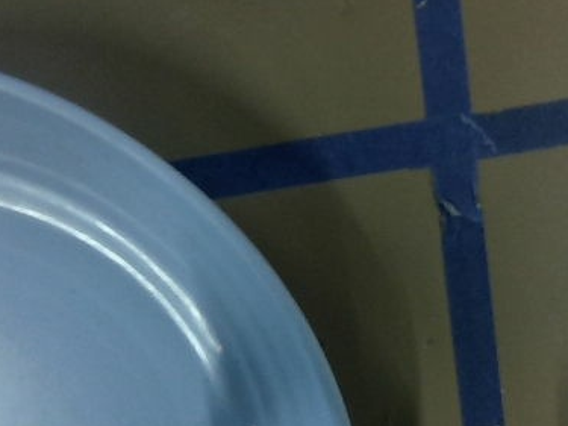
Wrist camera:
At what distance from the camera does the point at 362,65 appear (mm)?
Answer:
154 millimetres
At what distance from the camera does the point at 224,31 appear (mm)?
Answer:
153 millimetres
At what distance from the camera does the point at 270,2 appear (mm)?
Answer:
153 millimetres
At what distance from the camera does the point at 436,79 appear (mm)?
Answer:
154 millimetres
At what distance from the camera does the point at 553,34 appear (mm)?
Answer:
152 millimetres
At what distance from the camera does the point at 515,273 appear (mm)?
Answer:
160 millimetres
